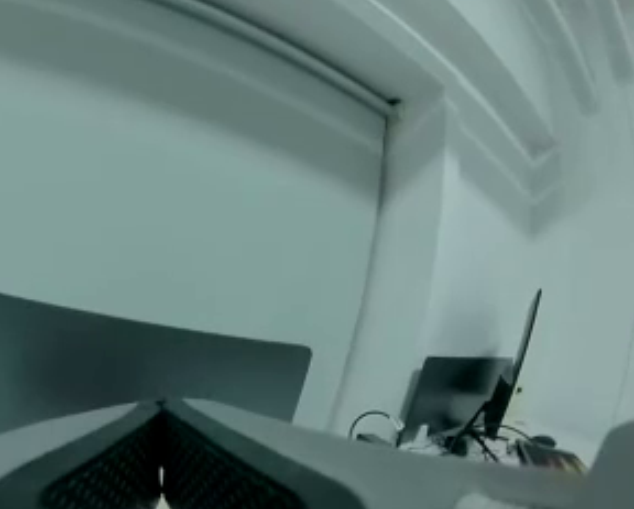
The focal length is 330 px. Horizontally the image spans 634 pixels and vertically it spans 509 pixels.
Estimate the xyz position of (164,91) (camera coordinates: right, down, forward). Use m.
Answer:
(-0.333, -0.394, 0.676)

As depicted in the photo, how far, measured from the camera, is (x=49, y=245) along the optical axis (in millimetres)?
523

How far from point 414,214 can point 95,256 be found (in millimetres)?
921

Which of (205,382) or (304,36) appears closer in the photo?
(205,382)

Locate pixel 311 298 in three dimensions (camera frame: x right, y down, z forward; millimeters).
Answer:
(-13, 127, 997)

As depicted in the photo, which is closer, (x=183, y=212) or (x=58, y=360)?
(x=58, y=360)

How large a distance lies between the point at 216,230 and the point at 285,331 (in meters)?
0.352

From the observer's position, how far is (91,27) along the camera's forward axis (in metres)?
0.545

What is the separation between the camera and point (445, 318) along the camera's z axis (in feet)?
3.957

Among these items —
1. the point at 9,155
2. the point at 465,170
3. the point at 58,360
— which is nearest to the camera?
the point at 58,360

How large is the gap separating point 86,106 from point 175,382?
1.982ft

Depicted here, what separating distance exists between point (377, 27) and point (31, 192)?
977 mm

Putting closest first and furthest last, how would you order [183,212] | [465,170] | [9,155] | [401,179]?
[9,155]
[183,212]
[401,179]
[465,170]

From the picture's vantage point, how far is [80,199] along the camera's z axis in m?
0.561

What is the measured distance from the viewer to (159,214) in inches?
26.96

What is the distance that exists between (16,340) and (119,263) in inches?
13.50

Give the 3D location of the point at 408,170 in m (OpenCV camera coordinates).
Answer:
(0.305, -0.265, 1.139)

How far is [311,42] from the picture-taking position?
3.013 ft

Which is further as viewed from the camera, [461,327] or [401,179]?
[461,327]

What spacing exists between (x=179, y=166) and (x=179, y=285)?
0.935 feet

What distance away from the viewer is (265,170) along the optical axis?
87.2cm

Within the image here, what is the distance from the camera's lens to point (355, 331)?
113.2 cm

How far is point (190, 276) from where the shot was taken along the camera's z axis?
2.442 feet
